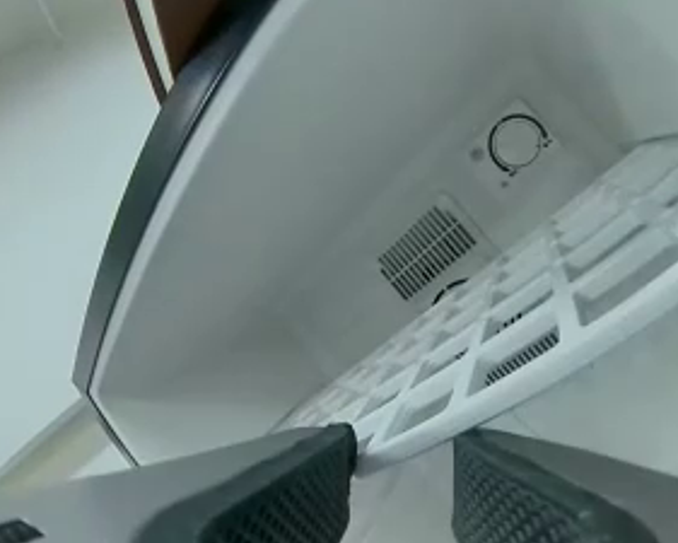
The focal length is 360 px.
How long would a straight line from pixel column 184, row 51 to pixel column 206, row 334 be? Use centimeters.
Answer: About 21.1 cm.
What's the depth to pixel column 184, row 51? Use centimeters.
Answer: About 10.7 cm.
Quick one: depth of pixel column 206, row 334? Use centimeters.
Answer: About 27.5 cm.
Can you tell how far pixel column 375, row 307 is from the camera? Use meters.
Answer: About 0.335 m.
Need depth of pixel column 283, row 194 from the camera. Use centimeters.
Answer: About 17.9 cm.
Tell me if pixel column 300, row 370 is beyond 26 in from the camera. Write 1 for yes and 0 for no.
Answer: 0
